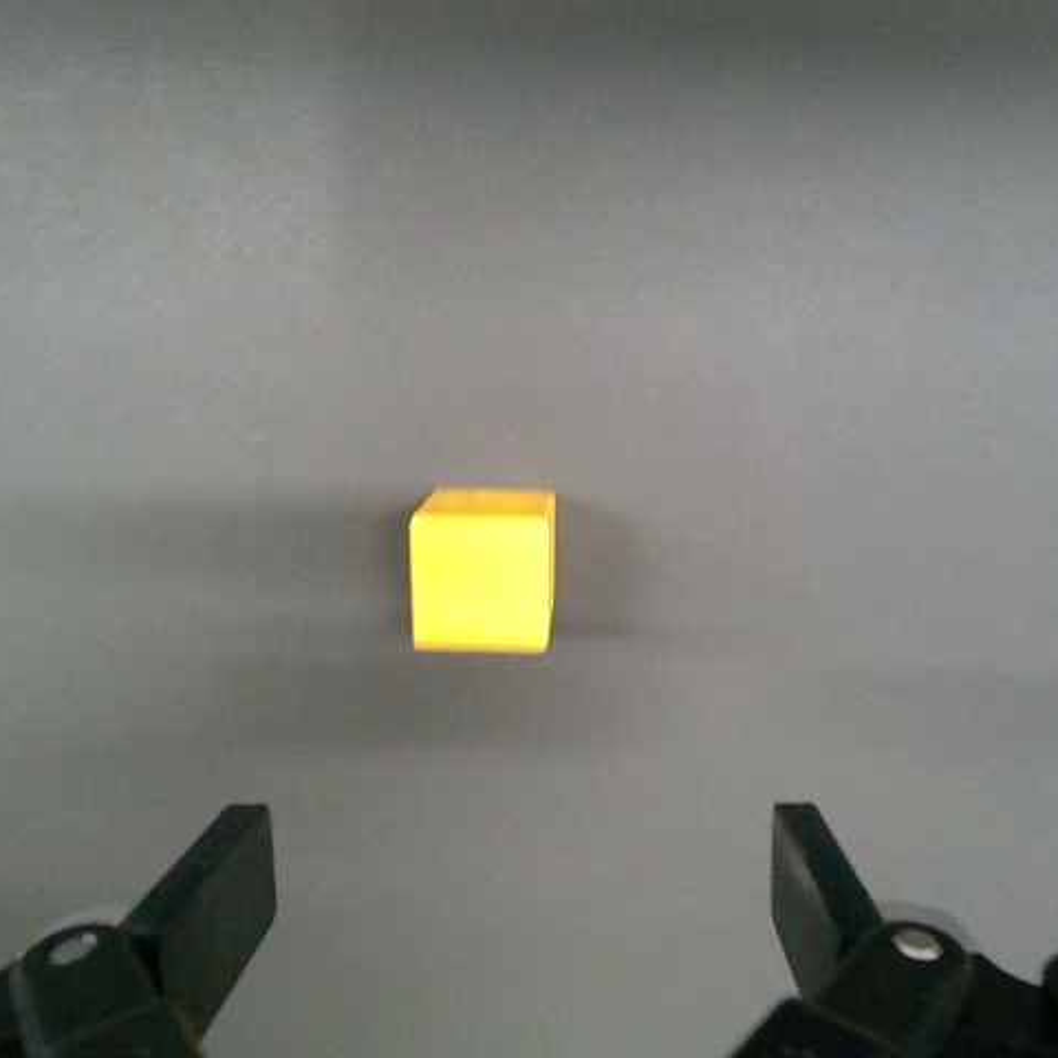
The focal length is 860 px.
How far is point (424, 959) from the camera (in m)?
0.38
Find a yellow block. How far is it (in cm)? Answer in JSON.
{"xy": [479, 541], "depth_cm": 28.9}
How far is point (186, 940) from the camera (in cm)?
11.9
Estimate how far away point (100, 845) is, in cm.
37.4
